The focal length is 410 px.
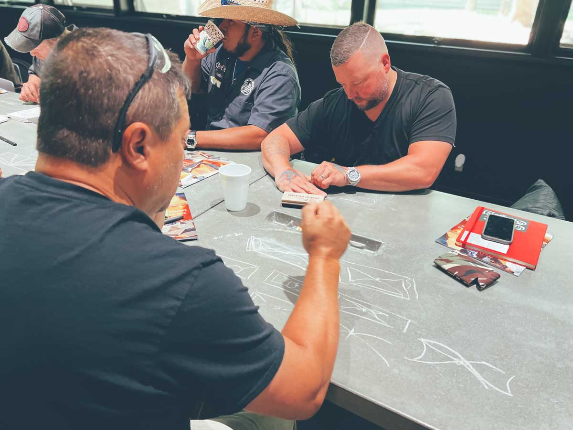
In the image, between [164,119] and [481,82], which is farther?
[481,82]

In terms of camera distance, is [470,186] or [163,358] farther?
[470,186]

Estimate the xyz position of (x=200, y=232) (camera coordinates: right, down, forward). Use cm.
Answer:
(-26, 5, 125)

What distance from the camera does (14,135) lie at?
199cm

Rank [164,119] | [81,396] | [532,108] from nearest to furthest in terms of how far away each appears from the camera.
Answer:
[81,396] → [164,119] → [532,108]

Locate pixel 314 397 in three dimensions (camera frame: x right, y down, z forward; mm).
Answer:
(48, 317, 705)

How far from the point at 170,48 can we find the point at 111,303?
4054mm

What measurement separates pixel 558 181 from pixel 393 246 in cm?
204

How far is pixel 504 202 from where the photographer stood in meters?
2.83

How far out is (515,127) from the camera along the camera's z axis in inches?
105

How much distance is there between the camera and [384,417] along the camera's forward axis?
0.73 m

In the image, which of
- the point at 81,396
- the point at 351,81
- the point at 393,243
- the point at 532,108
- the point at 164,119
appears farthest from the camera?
the point at 532,108

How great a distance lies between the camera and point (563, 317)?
926 mm

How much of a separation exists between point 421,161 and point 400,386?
3.36ft

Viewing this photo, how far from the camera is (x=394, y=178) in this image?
5.01 ft

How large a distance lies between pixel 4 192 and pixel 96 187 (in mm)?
130

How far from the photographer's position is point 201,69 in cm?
250

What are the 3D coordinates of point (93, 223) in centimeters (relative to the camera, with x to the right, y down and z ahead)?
(-27, 1, 57)

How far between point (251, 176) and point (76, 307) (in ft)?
3.93

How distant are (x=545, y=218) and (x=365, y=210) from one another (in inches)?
23.8

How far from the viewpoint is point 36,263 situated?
532mm

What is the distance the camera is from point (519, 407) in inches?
28.4

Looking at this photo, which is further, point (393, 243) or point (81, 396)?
point (393, 243)
